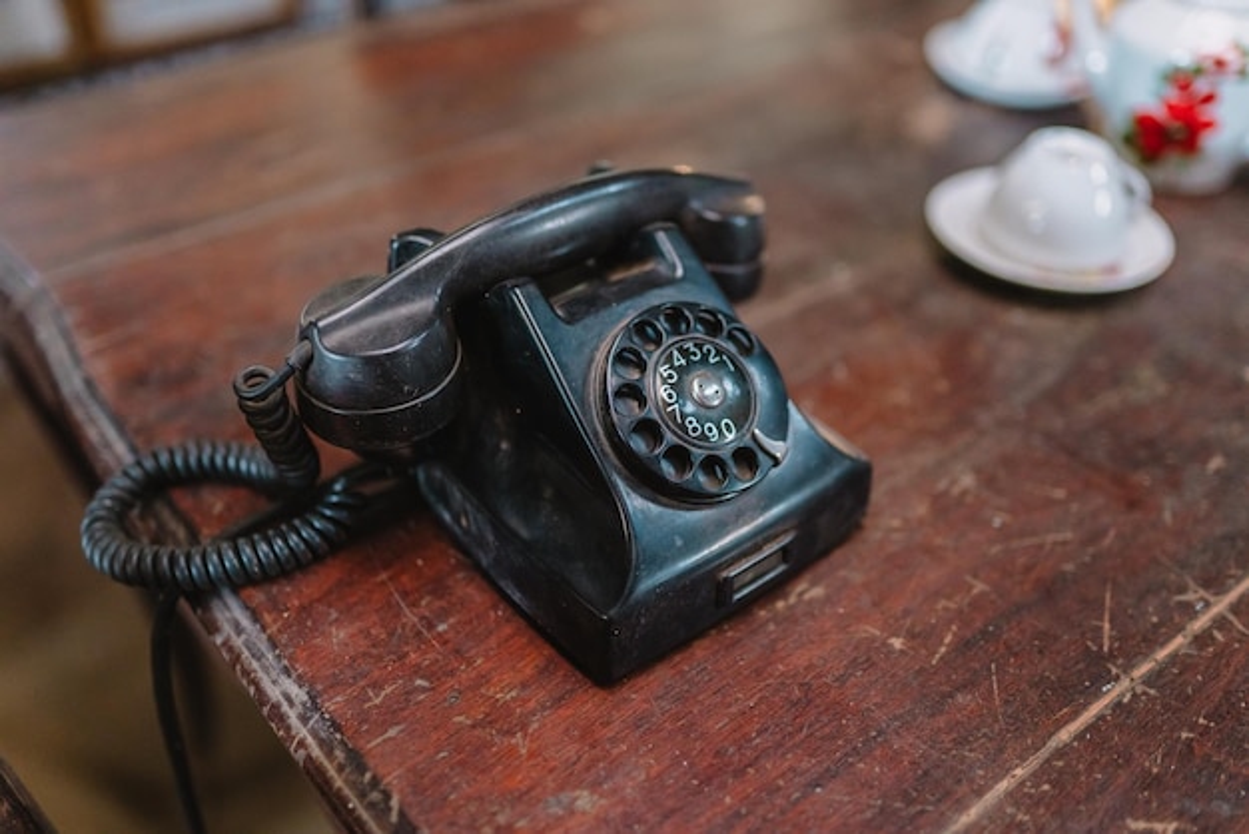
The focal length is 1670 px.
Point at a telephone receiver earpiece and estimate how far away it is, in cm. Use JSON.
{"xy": [431, 274], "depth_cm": 64.7}
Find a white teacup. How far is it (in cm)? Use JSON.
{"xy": [1064, 202], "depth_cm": 87.8}
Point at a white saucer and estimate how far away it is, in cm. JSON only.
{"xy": [972, 250], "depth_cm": 91.1}
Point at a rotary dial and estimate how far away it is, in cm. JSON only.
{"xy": [695, 402], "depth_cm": 66.8}
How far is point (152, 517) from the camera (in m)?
0.73
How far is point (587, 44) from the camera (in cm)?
120.5
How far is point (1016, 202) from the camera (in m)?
0.90
